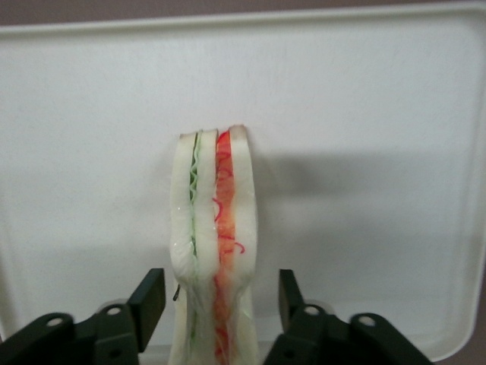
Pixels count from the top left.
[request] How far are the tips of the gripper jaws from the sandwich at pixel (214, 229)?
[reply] About 1.2 inches from the sandwich at pixel (214, 229).
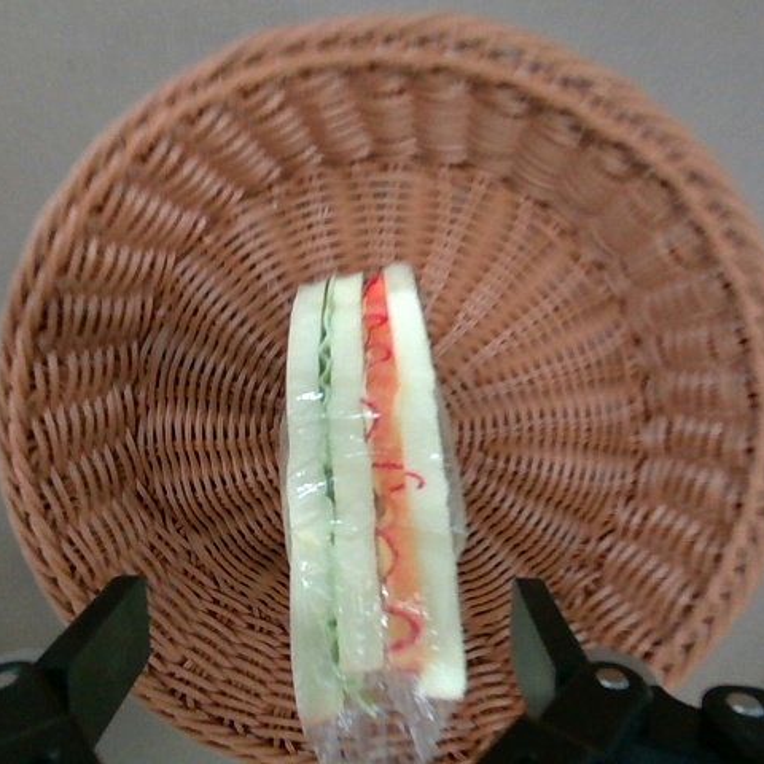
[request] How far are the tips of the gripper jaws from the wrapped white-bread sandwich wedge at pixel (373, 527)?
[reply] About 0.8 inches from the wrapped white-bread sandwich wedge at pixel (373, 527).
